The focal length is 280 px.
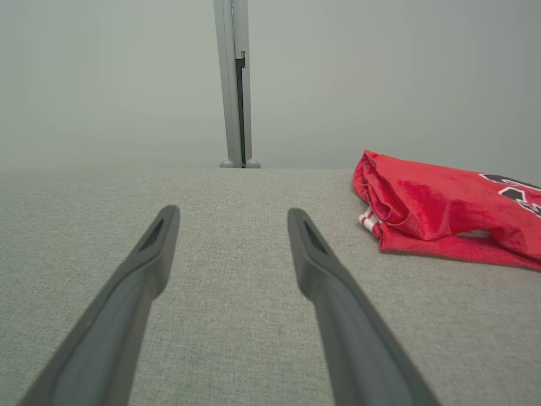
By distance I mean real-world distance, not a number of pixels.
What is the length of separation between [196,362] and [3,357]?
0.472ft

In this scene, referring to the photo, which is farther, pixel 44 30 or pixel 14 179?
pixel 44 30

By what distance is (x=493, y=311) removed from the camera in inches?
8.63

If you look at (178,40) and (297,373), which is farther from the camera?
(178,40)

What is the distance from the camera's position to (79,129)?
681mm

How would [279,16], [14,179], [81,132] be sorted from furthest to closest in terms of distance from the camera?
[81,132] → [279,16] → [14,179]

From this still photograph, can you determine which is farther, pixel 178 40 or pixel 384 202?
pixel 178 40

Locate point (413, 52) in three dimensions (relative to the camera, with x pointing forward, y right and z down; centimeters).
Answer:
(57.1, 28.4, -30.1)

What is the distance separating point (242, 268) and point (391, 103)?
55.2 centimetres

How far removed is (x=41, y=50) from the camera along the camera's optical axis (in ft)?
1.87

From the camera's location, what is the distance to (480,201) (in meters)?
0.27

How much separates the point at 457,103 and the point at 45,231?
774 millimetres

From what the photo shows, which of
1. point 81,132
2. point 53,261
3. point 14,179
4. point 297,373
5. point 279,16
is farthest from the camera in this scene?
point 81,132

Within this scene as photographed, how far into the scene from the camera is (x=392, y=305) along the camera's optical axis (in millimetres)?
220

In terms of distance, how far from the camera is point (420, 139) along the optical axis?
668 mm

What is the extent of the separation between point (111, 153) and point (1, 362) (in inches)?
25.91

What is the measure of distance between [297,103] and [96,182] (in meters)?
0.45

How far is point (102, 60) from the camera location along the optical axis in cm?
58.3

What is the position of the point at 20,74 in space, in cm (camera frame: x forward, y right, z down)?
(60.3, -63.0, -32.6)

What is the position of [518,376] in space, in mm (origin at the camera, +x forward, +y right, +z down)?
(181, 155, 109)

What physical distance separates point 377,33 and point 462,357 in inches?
22.52

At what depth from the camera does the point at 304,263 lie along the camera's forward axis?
0.287 ft

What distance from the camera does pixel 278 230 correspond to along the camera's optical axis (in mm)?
287
